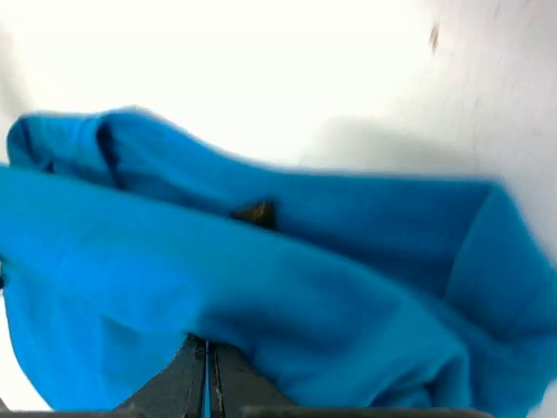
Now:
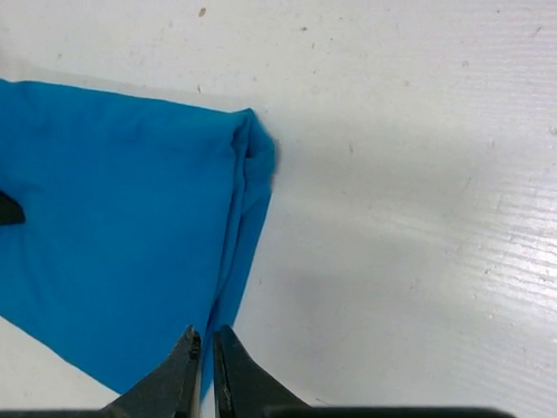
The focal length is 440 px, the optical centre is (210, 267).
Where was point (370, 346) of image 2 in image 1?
out of view
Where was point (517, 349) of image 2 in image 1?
out of view
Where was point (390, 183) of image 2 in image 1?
out of view
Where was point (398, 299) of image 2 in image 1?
out of view
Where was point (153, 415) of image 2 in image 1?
on the gripper
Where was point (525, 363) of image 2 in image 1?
out of view
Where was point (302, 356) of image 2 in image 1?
out of view
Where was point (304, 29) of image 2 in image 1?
out of view
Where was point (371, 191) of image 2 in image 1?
out of view
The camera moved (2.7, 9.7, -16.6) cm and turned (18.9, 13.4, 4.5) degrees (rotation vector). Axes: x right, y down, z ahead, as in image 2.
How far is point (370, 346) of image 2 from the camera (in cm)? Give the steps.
In image 1: out of view, so can't triangulate
Estimated depth ≈ 24.8 cm
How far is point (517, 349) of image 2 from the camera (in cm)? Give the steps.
In image 1: out of view, so can't triangulate
Estimated depth ≈ 21.3 cm
